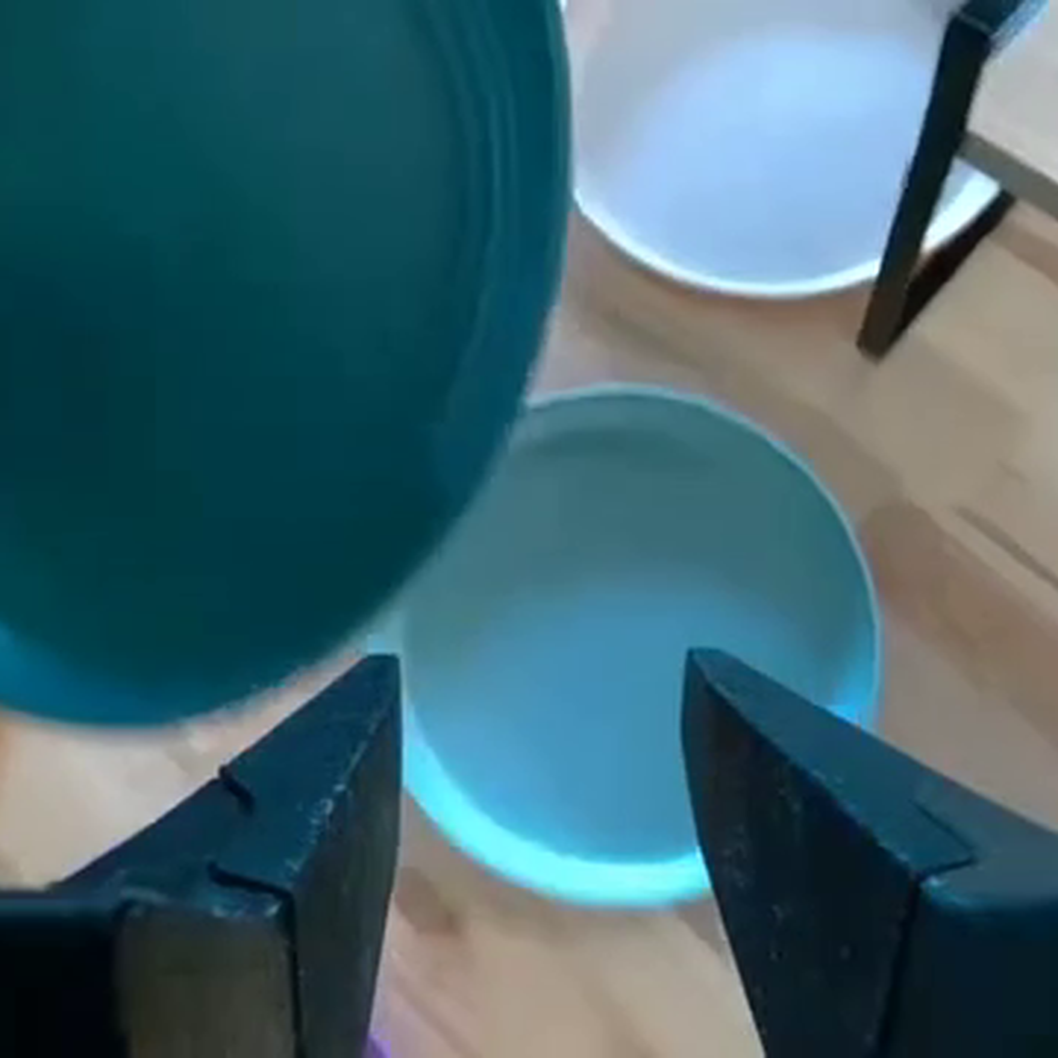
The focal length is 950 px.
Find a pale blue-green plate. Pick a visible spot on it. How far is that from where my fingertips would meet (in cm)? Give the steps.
Where the fingertips would meet: pixel (549, 693), depth ≈ 10.9 cm
Pale blue-green plate: pixel (645, 648), depth ≈ 36.2 cm
Forward = object depth - fingertip depth = 36.2 - 10.9 = 25.3 cm
Right of the fingertips ≈ 6.1 cm
Down from the fingertips ≈ 2.6 cm
Distance = √(forward² + right² + down²) = √(25.3² + 6.1² + 2.6²) = 26.2 cm
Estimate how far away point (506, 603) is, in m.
0.374
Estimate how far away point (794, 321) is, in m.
0.370
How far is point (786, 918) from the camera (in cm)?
7.9
